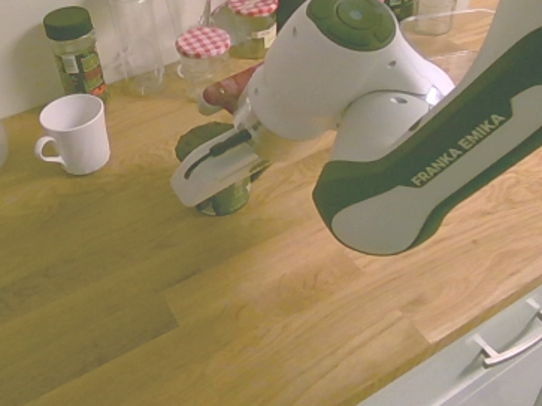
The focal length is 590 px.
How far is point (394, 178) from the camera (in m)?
0.400
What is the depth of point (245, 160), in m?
0.569
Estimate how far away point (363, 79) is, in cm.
46.4
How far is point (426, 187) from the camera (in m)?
0.396
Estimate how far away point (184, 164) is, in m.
0.568
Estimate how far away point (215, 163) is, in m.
0.550
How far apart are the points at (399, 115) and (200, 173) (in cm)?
19.6
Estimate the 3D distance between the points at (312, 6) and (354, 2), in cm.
3.3
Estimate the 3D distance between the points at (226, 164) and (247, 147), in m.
0.031
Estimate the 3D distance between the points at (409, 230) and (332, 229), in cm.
5.9
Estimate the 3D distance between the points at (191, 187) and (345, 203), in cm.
18.8
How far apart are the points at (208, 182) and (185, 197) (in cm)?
4.4
